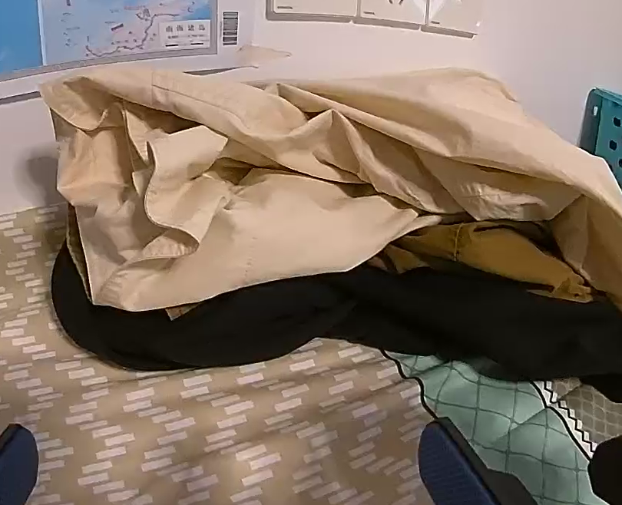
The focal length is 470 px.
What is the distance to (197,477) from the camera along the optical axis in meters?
0.220

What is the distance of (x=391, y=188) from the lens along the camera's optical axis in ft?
0.895

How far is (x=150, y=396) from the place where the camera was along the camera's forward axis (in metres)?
0.260

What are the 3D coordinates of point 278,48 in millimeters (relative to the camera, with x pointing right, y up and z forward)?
(-22, 173, 372)

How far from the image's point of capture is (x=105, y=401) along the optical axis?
251 mm

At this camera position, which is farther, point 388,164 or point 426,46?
point 426,46

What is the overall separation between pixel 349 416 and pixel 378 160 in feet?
0.493

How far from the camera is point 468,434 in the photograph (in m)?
0.265

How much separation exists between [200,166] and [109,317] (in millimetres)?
111

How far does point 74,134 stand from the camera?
0.882 feet

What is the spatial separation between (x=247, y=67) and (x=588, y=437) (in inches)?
15.07

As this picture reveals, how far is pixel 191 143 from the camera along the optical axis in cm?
23.9

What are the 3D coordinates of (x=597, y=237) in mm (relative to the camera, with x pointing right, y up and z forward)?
(207, 14, 290)

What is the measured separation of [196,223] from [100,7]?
0.726 feet

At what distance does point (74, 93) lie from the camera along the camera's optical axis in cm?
25.9

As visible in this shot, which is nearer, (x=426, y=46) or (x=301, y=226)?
(x=301, y=226)

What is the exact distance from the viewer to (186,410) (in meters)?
0.256

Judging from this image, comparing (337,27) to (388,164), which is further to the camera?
(337,27)

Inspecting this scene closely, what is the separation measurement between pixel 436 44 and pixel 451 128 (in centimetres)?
25.9

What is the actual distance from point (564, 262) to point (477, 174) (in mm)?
120

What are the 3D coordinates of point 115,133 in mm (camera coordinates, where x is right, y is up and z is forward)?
(-119, 76, 268)
